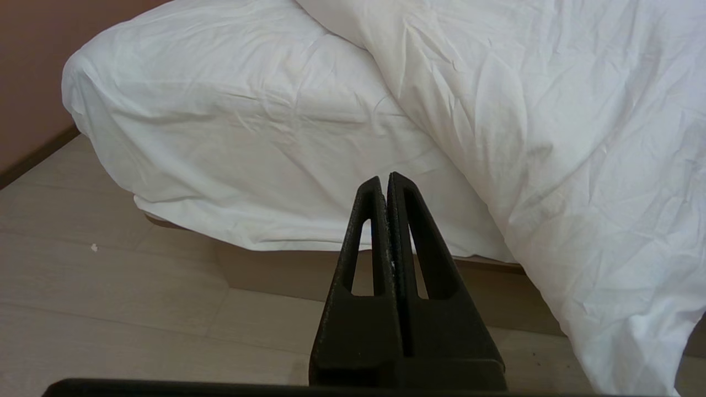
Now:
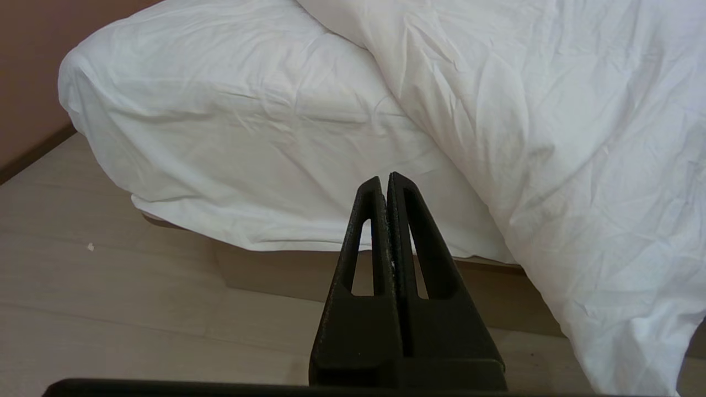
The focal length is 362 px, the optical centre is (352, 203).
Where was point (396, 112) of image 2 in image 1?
[395, 112]
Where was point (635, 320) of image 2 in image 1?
[633, 317]
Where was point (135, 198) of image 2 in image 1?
[137, 198]
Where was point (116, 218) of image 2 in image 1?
[119, 219]
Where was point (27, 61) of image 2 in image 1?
[31, 64]
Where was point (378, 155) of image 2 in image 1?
[378, 155]
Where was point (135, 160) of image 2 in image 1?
[138, 161]
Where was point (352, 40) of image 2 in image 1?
[352, 41]
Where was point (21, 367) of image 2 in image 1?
[26, 366]
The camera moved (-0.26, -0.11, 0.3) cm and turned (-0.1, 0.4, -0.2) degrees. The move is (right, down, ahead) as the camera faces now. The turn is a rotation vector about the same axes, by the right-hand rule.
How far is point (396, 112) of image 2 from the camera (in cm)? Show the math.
In image 1: (395, 112)
Lens distortion: small
Without the rotation = (395, 112) rotated by (0.1, -0.4, 0.2) degrees = (393, 112)
Shift in x = 393 - 396 = -3 px, too small to triangulate
Estimated depth ≈ 45.1 cm
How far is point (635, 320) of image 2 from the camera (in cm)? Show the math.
In image 1: (633, 317)
Lens distortion: small
Without the rotation = (633, 317) rotated by (0.1, -0.4, 0.2) degrees = (628, 317)
Shift in x = 628 - 635 = -7 px, too small to triangulate
Estimated depth ≈ 30.2 cm
